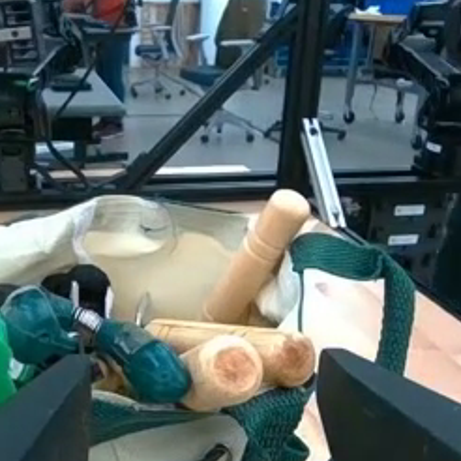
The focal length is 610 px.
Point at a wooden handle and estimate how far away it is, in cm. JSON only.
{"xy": [223, 364], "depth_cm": 14.5}
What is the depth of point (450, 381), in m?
0.424
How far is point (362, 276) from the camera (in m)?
0.246
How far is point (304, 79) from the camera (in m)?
0.760
